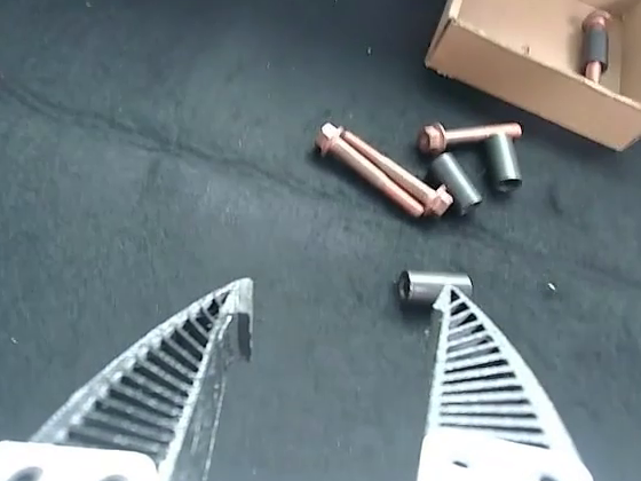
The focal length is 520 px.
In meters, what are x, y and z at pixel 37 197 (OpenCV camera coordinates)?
(-0.144, -0.022, 0.258)

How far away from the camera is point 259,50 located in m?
0.335

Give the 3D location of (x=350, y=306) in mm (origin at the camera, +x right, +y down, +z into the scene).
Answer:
(16, 34, 273)

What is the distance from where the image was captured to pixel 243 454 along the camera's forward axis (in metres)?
0.232

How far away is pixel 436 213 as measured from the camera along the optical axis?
303 mm

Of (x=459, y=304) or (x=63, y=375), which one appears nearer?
(x=459, y=304)

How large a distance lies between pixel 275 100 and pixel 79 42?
0.123 m

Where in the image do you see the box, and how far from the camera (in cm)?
[519,64], 33.9 cm

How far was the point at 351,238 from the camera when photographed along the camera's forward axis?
0.291 m

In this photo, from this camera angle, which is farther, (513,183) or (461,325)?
(513,183)

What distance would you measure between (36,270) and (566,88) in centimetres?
33.0

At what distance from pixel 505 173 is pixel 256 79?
0.163m

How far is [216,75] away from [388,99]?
113 mm

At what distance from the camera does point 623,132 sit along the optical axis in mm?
359

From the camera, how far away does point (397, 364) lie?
0.266m

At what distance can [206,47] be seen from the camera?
1.070 ft

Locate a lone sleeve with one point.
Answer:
[432,288]

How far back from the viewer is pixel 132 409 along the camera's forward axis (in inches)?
3.41

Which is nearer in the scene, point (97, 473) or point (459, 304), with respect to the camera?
point (97, 473)
